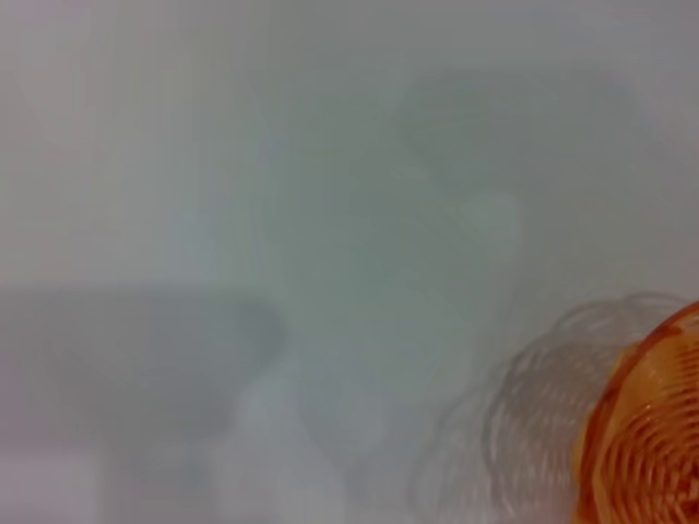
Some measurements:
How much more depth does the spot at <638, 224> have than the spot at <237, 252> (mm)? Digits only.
42
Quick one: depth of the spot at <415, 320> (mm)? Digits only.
249
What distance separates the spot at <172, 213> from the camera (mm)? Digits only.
242
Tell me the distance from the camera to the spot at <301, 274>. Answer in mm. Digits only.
246
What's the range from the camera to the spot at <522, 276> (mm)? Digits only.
265
